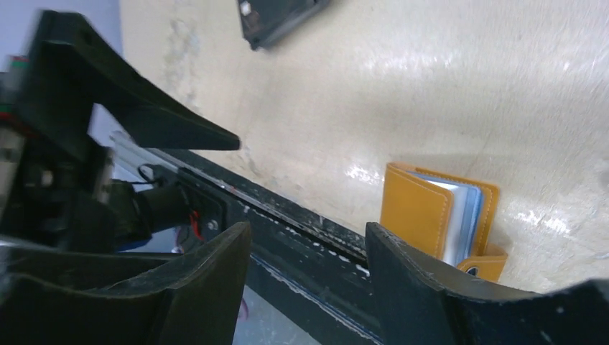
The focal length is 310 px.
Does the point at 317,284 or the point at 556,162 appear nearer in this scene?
the point at 556,162

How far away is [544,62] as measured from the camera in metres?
0.18

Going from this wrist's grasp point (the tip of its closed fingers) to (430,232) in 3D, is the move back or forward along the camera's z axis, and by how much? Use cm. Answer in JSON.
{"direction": "forward", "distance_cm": 4.9}

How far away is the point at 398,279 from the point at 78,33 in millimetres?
178

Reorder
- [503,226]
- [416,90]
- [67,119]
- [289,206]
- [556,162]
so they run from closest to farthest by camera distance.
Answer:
[67,119]
[556,162]
[503,226]
[416,90]
[289,206]

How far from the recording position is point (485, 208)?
20.3 cm

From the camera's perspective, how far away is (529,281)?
0.20m

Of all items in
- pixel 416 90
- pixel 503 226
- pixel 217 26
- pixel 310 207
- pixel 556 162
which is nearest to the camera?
pixel 556 162

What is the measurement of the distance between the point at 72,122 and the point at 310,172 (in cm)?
19.4

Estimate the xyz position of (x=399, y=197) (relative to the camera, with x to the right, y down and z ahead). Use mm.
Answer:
(64, 15, 223)

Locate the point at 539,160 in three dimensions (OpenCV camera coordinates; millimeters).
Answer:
(139, -10, 186)

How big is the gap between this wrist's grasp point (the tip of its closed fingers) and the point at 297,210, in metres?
0.18

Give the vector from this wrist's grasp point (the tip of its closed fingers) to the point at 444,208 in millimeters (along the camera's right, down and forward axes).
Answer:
(82, -7, 39)

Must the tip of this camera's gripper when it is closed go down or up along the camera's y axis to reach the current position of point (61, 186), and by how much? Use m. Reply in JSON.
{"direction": "up", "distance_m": 0.021}

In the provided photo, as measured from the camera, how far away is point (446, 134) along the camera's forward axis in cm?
21.9

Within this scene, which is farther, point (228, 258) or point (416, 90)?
point (416, 90)

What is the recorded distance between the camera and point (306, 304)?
1.104 feet

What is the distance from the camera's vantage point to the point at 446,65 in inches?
8.28

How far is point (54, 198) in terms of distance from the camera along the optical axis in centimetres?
15.8

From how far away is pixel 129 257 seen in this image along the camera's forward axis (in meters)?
0.15

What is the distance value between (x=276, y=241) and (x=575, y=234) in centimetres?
26.6

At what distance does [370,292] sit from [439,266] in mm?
208

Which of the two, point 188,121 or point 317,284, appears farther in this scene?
point 317,284

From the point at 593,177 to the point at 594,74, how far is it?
56 mm

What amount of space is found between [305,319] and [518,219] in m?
0.24

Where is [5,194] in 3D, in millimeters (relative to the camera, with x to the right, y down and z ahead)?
(-129, 7, 131)

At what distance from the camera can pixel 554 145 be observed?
181mm
